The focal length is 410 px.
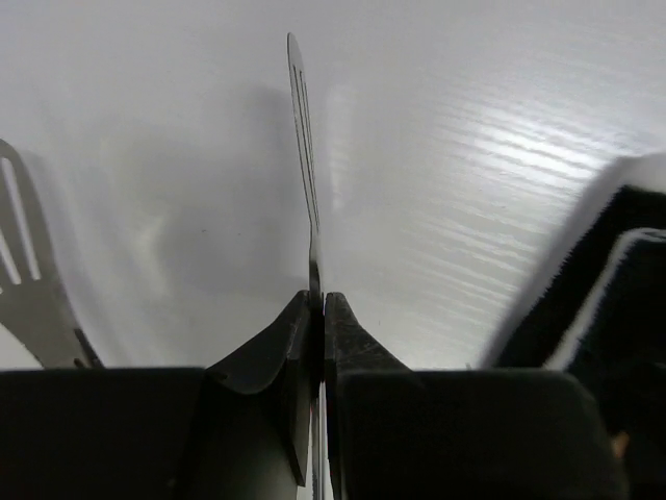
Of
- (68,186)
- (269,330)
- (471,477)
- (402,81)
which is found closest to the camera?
(471,477)

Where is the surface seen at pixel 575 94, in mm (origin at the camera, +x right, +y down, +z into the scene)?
(88, -59, 147)

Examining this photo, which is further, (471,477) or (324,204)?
(324,204)

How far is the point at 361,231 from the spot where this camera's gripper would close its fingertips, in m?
0.034

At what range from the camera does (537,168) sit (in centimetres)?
15.2

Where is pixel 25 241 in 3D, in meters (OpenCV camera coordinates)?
(-0.140, -0.007, 0.181)

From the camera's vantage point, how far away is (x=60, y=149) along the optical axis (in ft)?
0.579

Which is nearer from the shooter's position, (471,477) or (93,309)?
(471,477)

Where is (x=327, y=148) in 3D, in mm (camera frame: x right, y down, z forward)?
(-3, -42, 161)

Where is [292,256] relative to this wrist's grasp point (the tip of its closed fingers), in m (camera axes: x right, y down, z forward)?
(-0.012, -0.016, 0.018)

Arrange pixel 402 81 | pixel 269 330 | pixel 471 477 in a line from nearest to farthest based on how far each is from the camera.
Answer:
pixel 471 477
pixel 269 330
pixel 402 81

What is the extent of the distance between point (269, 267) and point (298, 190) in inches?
1.34

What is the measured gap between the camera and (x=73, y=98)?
0.566 feet

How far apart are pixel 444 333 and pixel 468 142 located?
0.248 ft

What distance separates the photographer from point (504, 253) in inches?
6.19

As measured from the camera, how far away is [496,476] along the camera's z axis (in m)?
0.028

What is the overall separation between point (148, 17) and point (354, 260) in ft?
0.425

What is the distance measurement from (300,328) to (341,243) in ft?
0.218

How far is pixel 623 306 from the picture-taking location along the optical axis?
13.7cm

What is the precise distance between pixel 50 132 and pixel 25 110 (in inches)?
0.58

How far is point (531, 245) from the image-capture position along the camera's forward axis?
0.510ft

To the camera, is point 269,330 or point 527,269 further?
point 527,269

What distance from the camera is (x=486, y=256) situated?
0.519ft

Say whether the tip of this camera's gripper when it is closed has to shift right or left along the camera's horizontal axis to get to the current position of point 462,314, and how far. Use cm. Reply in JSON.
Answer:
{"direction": "right", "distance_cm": 5.6}

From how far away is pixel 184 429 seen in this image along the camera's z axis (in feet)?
0.112

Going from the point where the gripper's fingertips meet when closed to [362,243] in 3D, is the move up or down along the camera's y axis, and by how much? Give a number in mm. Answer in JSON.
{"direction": "up", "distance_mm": 21}

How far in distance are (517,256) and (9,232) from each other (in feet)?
0.718
